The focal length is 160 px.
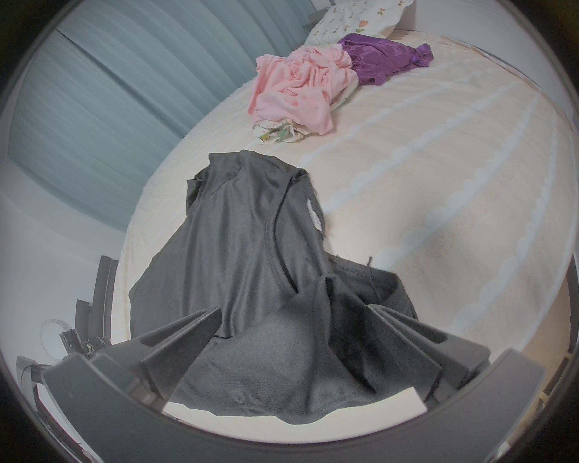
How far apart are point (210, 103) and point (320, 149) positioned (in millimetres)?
1452

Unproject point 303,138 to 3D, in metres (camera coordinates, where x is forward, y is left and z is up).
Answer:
(0.222, -0.023, 0.146)

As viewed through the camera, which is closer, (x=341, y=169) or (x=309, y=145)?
(x=341, y=169)

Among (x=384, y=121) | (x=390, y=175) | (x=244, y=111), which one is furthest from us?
(x=244, y=111)

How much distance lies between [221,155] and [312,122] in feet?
0.735

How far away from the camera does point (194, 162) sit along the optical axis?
445mm

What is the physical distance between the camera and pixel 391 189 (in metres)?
0.133

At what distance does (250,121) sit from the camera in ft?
1.162

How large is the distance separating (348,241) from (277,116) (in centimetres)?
21.8

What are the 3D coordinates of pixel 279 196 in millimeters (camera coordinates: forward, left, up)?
(187, 12, 43)

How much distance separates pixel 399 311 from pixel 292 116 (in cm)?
25.1

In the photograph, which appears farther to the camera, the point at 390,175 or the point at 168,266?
the point at 168,266

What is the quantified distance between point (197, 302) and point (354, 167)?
0.265 meters

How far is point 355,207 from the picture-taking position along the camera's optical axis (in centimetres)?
14.5

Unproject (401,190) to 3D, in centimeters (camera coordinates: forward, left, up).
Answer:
(12.8, -10.8, 4.0)

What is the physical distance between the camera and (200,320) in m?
0.068

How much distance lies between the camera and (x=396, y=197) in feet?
0.421

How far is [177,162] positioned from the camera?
2.005ft

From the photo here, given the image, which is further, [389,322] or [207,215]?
[207,215]

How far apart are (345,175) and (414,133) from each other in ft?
0.365

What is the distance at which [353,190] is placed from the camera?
15.2cm

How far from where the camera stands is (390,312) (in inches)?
2.89

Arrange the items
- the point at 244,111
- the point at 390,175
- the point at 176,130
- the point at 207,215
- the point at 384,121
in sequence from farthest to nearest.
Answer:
1. the point at 176,130
2. the point at 244,111
3. the point at 207,215
4. the point at 384,121
5. the point at 390,175
